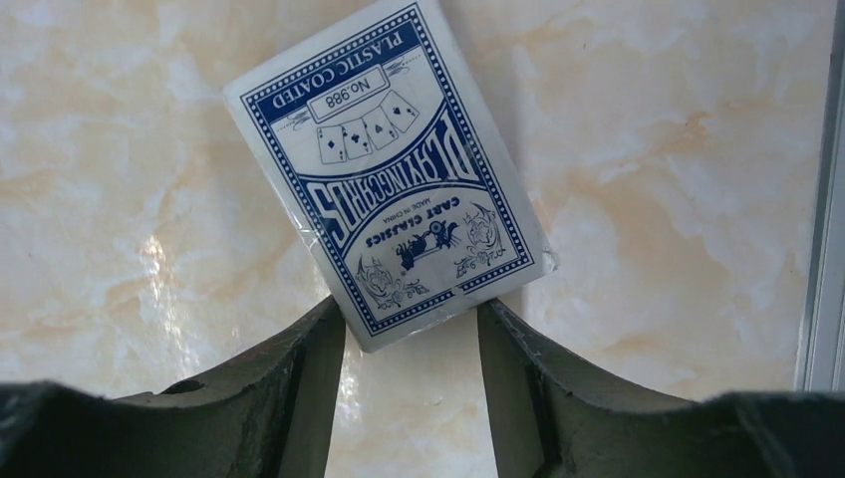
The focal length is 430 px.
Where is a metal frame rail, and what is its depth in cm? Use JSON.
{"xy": [822, 199], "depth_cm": 14.0}
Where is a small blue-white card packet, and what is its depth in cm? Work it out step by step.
Location: (384, 169)
Edges: (322, 31), (454, 314)
Size in the image = √((454 - 322)² + (314 - 31)²) = 312 px
Real size ≈ 8.5 cm
Depth = focal length × real size / size in the image = 430 × 8.5 / 312 = 11.7 cm
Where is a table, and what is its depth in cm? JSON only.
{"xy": [411, 413], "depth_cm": 16.1}
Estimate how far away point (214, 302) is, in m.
0.153
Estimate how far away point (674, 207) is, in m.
0.142
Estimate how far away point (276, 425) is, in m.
0.075
